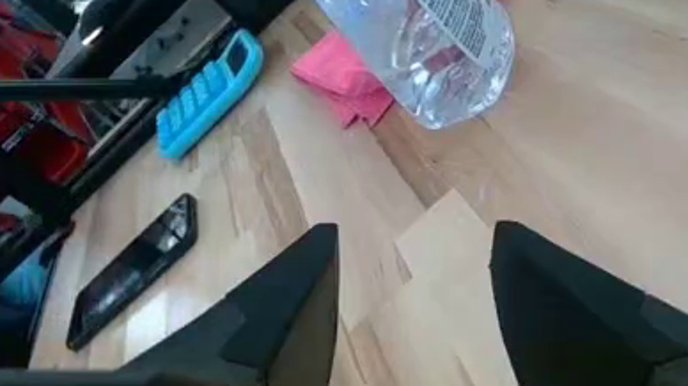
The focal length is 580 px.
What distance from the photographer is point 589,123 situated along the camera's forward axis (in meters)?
0.26

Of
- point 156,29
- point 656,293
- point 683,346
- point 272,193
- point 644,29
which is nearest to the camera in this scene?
point 683,346

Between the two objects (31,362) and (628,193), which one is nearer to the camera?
(628,193)

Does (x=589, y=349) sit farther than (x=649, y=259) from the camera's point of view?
No

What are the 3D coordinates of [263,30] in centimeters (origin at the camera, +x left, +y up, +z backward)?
(9.5, 19.2, -67.3)

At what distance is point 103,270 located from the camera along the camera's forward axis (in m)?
0.53

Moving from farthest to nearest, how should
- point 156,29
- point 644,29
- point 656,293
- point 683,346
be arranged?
point 156,29 → point 644,29 → point 656,293 → point 683,346

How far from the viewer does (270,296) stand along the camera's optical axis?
74 millimetres

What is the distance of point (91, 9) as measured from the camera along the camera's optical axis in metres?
1.00

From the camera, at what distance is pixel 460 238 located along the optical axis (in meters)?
0.27

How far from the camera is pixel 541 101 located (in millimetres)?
284

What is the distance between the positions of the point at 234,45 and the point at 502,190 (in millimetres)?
457

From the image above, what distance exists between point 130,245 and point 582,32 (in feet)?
1.35

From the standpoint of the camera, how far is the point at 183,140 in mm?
599

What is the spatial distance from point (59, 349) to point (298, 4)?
41.4 centimetres

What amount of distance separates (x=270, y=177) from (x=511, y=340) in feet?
1.14

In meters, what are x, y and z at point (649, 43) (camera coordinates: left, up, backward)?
(-0.143, 0.070, -0.258)

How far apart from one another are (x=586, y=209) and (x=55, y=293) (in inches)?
22.13

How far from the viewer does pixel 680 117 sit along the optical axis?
0.23 meters

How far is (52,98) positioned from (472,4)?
1.823ft

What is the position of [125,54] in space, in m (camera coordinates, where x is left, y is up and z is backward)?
(0.390, 0.249, -1.026)

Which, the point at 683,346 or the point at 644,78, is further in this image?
the point at 644,78

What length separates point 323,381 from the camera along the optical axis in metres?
0.09
